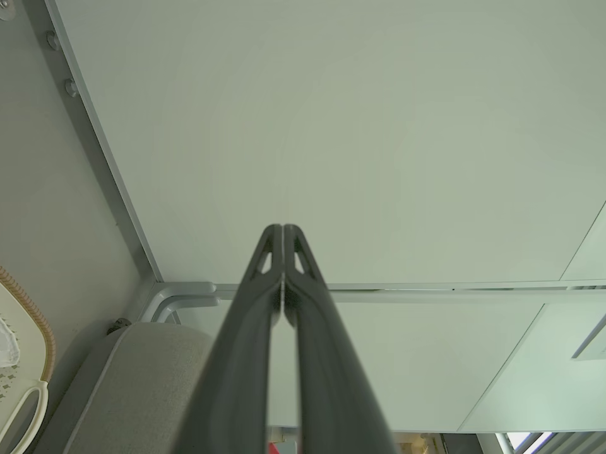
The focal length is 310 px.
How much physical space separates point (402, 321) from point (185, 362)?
0.65 meters

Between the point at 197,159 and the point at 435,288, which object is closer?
the point at 197,159

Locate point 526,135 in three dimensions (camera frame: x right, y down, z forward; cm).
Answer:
(43.2, -17.8, 61.9)

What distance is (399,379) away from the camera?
1.18 metres

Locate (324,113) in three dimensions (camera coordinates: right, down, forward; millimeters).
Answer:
(42, -222, 601)

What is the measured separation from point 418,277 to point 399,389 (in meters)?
0.59

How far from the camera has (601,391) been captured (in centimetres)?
122.8

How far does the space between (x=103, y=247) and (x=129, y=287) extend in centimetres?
16.9

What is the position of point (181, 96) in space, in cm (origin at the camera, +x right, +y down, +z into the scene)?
(-23.6, -25.6, 57.2)

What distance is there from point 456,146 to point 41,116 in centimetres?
82.0

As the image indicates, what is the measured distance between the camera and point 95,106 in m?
0.58

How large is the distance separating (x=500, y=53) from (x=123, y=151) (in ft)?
2.45

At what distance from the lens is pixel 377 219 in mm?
760

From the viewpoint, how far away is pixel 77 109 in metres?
0.63

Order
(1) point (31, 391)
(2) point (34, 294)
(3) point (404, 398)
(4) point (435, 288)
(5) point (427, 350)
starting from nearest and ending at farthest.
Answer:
(1) point (31, 391), (2) point (34, 294), (4) point (435, 288), (5) point (427, 350), (3) point (404, 398)

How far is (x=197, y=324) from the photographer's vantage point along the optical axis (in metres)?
1.02

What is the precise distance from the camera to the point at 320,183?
69.9 cm

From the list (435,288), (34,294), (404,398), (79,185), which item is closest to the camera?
(34,294)

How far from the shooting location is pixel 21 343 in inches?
15.34

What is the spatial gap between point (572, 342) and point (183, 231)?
1.23 meters

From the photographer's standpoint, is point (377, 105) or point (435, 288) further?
point (435, 288)

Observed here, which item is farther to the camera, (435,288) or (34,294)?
(435,288)

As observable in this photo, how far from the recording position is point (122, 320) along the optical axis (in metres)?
0.79
